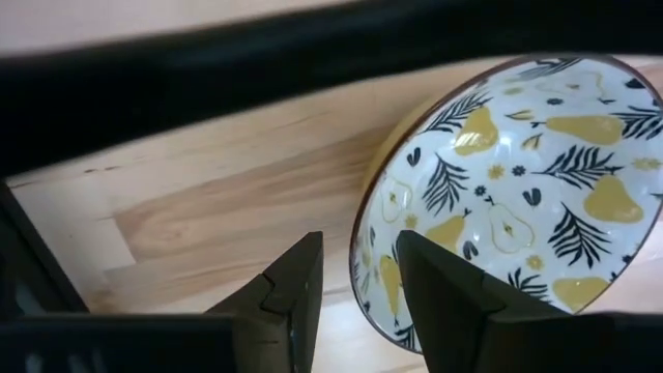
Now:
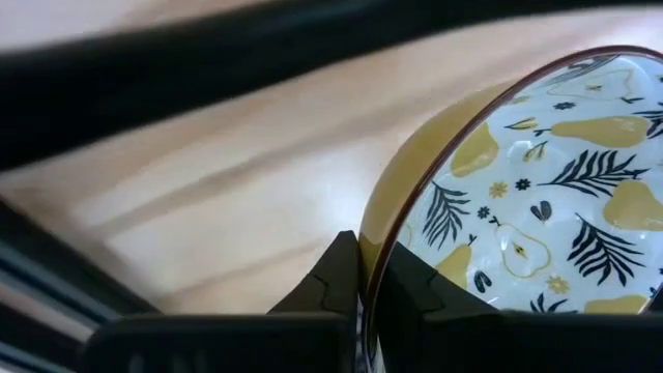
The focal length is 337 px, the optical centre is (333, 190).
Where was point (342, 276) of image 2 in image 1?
on the gripper
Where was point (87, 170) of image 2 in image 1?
[169, 279]
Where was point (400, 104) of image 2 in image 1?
hidden
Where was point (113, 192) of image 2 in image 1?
[182, 301]
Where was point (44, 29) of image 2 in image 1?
[190, 169]
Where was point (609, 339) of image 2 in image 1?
on the gripper
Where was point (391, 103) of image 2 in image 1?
hidden
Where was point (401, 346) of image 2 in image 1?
on the gripper
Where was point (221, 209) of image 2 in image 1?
hidden
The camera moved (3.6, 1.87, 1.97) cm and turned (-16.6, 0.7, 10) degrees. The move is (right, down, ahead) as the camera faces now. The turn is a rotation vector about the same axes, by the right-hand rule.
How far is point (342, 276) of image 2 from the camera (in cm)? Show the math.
In image 1: it moves with the camera, so can't triangulate
Estimated depth ≈ 7.3 cm
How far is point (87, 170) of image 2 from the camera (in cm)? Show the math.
In image 1: (169, 279)
Lens distortion: small
With the camera's turn undone = (169, 279) rotated by (16.6, -0.7, -10) degrees = (180, 206)
Disparity in x = 180 - 87 = 93 px
Pixels from centre = 180 - 333 = -153 px
Depth = (focal length · move right - pixels from centre · move ahead) / disparity = (337 · 3.6 - (-153) · 1.97) / 93 = (1213.2 - (-301.41)) / 93 = 1514.61 / 93 = 16.3 cm
